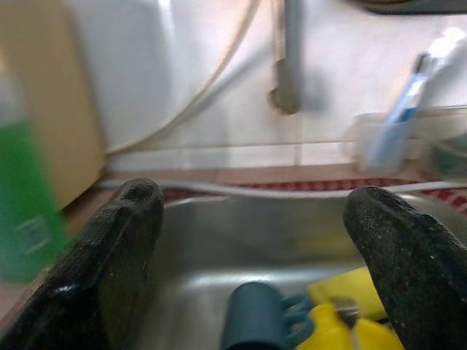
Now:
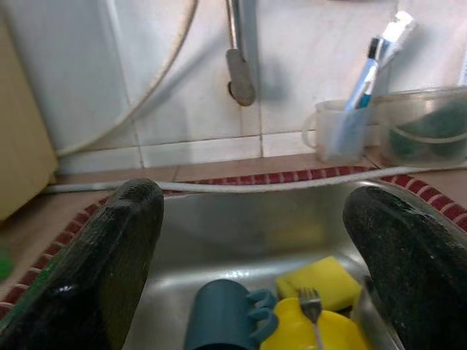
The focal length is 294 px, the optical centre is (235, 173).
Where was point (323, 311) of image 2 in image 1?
[360, 319]
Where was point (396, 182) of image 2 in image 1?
[438, 196]
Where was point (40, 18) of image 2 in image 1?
[102, 28]
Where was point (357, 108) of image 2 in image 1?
[399, 121]
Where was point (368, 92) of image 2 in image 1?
[411, 106]
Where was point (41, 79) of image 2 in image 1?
[98, 82]
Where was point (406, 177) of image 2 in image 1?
[447, 192]
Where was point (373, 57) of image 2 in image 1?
[418, 72]
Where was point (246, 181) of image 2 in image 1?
[282, 187]
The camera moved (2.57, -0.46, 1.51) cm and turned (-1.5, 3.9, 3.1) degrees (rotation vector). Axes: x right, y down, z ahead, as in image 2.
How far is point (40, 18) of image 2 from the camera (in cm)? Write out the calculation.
Same point in image 1: (102, 28)
Lens distortion: small
Corrected for the turn = (102, 28) rotated by (1.5, -3.9, -3.1) degrees = (67, 21)
Shift in x = 67 - 40 = 27 px
Pixels from centre = 67 - 235 = -168 px
Depth = (focal length × move right - pixels from centre × move ahead) / shift = (294 × 2.57 - (-168) × 1.51) / 27 = (755.58 - (-253.68)) / 27 = 1009.26 / 27 = 37.4 cm
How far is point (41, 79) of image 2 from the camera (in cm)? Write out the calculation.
Same point in image 1: (98, 82)
Lens distortion: small
Corrected for the turn = (98, 82) rotated by (1.5, -3.9, -3.1) degrees = (66, 79)
Shift in x = 66 - 41 = 25 px
Pixels from centre = 66 - 235 = -169 px
Depth = (focal length × move right - pixels from centre × move ahead) / shift = (294 × 2.57 - (-169) × 1.51) / 25 = (755.58 - (-255.19)) / 25 = 1010.77 / 25 = 40.4 cm
